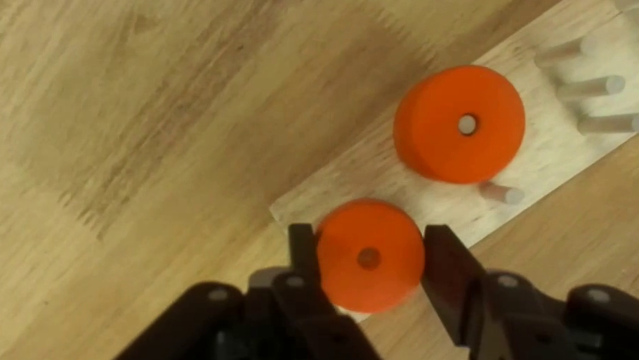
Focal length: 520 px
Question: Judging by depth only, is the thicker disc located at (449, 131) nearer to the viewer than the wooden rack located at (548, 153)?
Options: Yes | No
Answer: Yes

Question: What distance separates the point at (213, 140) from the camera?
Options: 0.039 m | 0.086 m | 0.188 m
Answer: 0.188 m

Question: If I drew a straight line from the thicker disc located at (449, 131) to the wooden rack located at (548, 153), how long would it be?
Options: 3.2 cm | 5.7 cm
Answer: 5.7 cm

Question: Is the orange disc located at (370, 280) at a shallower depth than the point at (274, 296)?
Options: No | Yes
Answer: No

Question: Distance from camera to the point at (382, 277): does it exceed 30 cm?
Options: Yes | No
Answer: No

